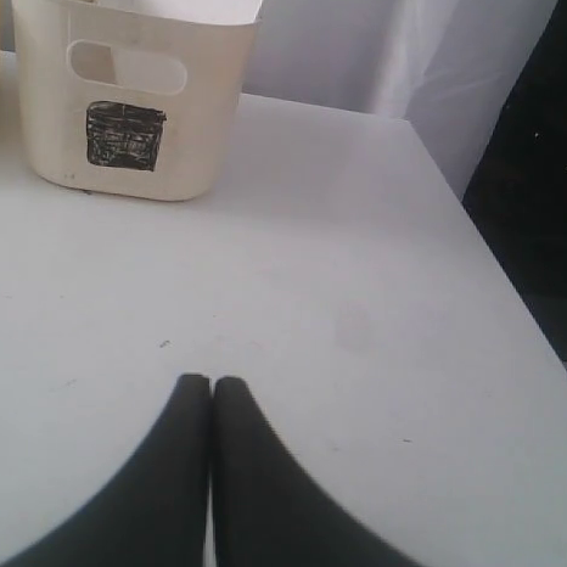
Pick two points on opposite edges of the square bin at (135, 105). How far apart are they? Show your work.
Actual size ≈ 15.6 cm
Opposite edges: (20, 95), (239, 95)
Size in pixels = 239 - 20 = 219 px
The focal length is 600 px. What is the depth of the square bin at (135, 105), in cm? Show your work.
Depth = focal length × actual size / size in pixels = 600 × 15.6 / 219 = 42.7 cm
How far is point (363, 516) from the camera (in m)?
0.29
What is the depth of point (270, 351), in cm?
37.0
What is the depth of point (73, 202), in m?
0.47
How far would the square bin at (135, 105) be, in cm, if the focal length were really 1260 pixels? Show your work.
Depth = focal length × actual size / size in pixels = 1260 × 15.6 / 219 = 89.8 cm
